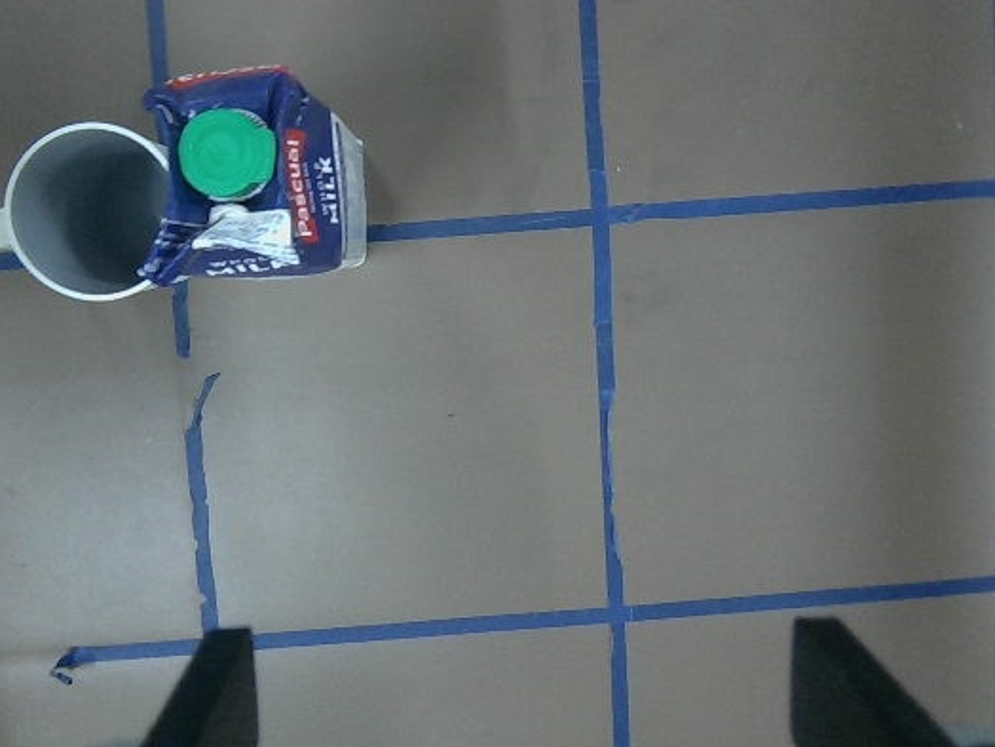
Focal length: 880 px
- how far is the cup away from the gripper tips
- Around 15.7 inches, I'd say.
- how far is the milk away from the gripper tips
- Around 8.0 inches, I'd say.
